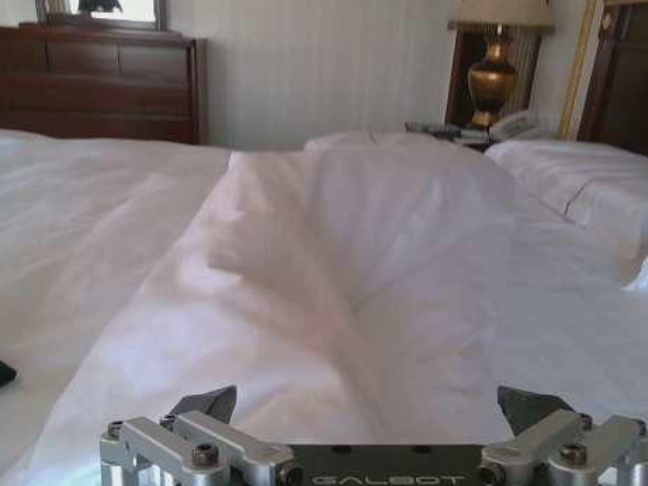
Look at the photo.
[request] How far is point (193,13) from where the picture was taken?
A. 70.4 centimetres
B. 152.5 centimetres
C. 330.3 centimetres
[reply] C. 330.3 centimetres
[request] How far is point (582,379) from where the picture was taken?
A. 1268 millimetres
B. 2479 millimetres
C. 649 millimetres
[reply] C. 649 millimetres
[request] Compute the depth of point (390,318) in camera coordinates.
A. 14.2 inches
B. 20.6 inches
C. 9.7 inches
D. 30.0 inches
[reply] B. 20.6 inches
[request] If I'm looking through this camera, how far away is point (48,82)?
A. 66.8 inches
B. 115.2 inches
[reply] B. 115.2 inches
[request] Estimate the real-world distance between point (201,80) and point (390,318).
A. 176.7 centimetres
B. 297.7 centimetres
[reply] B. 297.7 centimetres
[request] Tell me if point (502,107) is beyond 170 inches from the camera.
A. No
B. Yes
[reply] A. No
